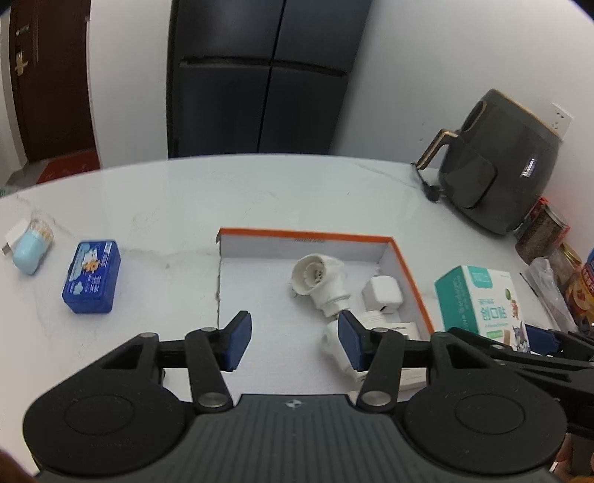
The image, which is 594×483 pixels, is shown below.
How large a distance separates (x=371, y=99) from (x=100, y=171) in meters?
1.187

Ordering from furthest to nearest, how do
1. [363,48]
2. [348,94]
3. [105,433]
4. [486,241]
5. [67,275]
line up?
[348,94], [363,48], [486,241], [67,275], [105,433]

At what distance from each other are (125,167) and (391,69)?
3.661ft

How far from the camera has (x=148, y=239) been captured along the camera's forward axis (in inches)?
13.51

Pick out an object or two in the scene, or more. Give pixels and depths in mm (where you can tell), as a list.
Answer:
- dark air fryer (498, 164): 440 mm
- dark fridge (260, 74): 1041 mm
- light-blue toothpick holder (30, 247)
- white lamp socket (321, 282): 289 mm
- blue tin (92, 277): 250 mm
- white marble table (260, 193): 458 mm

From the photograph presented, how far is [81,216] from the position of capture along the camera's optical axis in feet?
1.130

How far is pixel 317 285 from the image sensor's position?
0.953 feet

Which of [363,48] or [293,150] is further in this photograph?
[293,150]

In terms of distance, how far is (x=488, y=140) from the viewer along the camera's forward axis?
446 millimetres

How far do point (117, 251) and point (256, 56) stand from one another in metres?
1.094

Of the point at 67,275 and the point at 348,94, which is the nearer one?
the point at 67,275

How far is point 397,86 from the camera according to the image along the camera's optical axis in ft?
3.194

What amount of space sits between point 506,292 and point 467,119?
0.525 m

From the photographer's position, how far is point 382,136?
1.148 meters

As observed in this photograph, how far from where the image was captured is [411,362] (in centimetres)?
9.3

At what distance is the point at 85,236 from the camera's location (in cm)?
32.1

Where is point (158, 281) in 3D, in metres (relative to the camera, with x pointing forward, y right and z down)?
(0.305, -0.166, 0.033)

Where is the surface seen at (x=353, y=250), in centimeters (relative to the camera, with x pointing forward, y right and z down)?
(37.0, 7.6, -0.5)
